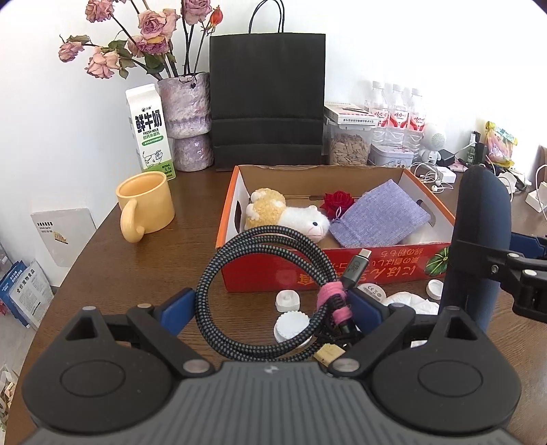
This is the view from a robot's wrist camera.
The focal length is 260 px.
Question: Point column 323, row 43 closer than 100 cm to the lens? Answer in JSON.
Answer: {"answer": true}

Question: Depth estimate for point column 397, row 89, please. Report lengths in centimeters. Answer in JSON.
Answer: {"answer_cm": 55.0}

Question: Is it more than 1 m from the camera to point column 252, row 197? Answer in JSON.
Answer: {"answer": false}

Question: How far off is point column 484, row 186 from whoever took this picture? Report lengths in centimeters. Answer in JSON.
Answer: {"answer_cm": 12.1}

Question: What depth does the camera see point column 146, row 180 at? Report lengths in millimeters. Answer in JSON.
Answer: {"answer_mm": 428}

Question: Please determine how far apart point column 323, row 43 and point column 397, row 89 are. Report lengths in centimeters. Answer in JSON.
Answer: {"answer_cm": 26.2}

